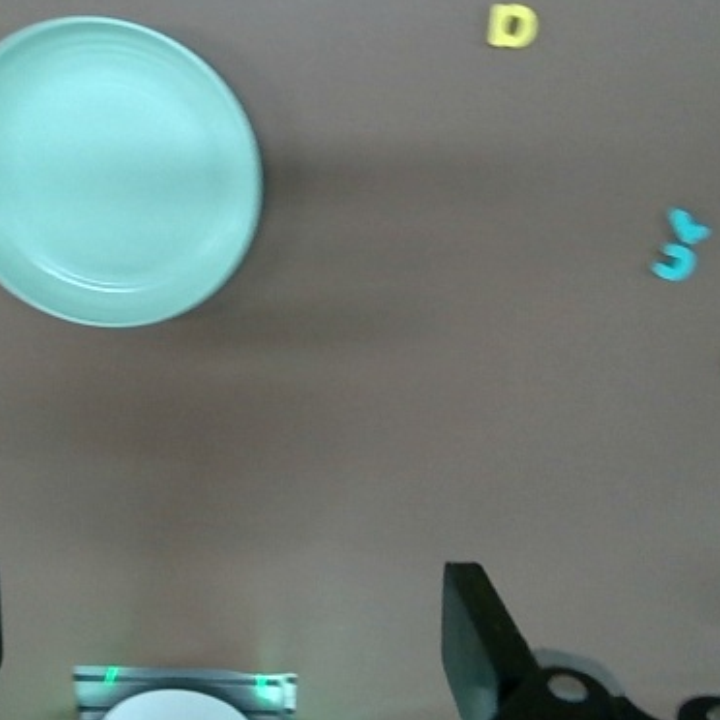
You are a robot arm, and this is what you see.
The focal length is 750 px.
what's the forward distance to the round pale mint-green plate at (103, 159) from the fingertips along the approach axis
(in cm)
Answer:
Close to 33.0 centimetres.
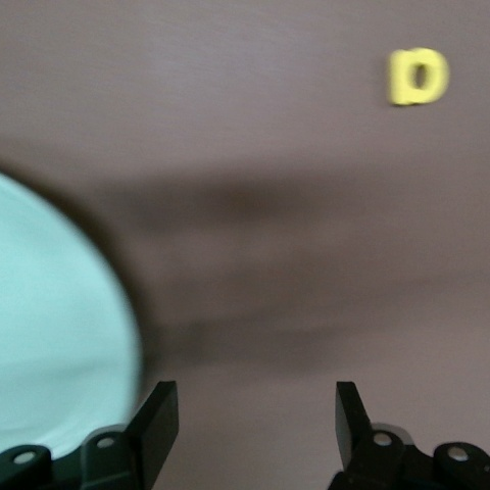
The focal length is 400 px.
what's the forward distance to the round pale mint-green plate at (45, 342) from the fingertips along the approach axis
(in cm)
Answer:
Close to 4.0 centimetres.
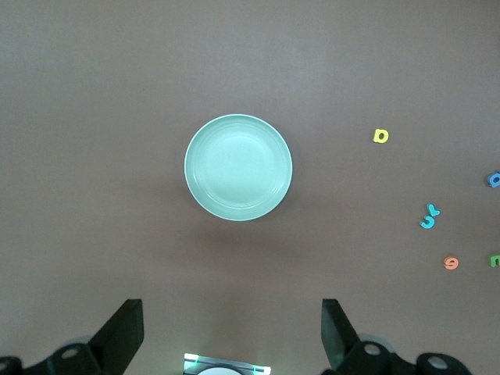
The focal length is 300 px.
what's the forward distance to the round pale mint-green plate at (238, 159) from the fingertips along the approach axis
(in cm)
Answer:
Close to 41.2 centimetres.
